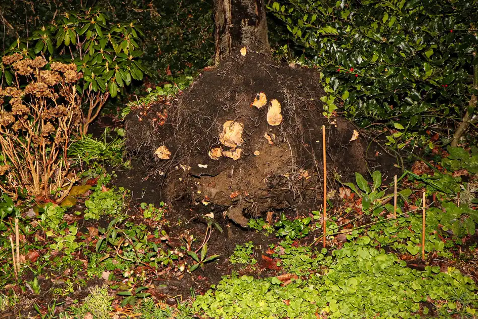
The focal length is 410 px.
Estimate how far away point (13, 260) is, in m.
3.553
